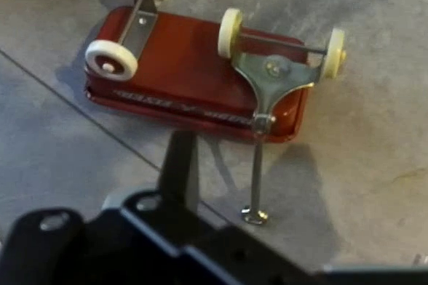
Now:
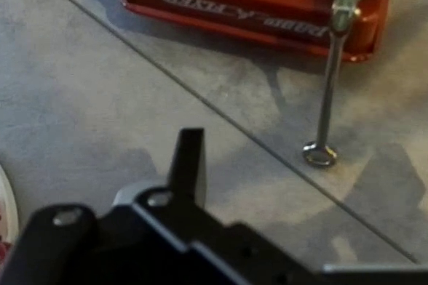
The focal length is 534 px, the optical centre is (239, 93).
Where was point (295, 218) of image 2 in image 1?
hidden
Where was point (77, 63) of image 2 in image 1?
[52, 141]
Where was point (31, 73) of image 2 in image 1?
[14, 150]
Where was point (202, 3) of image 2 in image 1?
[152, 99]
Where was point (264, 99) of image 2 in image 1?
[210, 167]
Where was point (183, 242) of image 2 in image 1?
on the gripper
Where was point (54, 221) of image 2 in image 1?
on the gripper
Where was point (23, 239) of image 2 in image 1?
on the gripper
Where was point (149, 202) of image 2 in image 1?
on the gripper
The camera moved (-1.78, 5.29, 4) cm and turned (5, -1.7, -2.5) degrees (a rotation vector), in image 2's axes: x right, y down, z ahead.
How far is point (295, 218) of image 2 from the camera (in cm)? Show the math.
Same point in image 1: hidden, so can't triangulate
Depth by eye ~ 18.7 cm
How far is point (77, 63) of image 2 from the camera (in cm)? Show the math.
Same point in image 1: (52, 141)
Lens distortion: small
Without the rotation = (52, 141) rotated by (-5, 1.7, 2.5) degrees = (65, 180)
Parallax in y = 180 - 63 = 117 px
Pixels from centre = 180 - 93 = 87 px
Depth = (focal length * move down - pixels from centre * move ahead) / parallax = (534 * 5.29 - 87 * 4) / 117 = (2824.86 - 348) / 117 = 2476.86 / 117 = 21.2 cm
